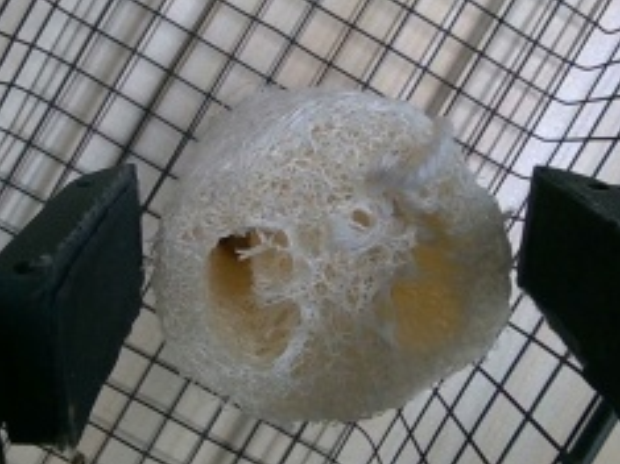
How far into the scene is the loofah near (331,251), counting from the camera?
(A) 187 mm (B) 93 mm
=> B
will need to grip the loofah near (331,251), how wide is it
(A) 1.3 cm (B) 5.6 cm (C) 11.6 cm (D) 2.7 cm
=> B
